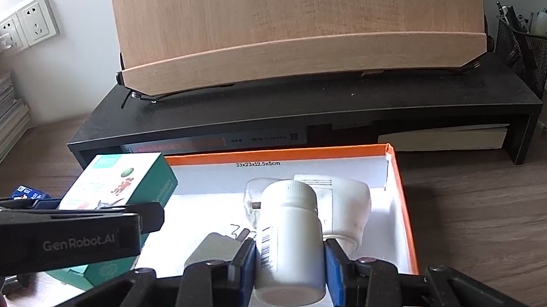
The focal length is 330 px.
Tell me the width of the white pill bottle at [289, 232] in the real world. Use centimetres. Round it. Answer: 3 cm
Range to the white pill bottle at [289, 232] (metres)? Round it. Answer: 0.13 m
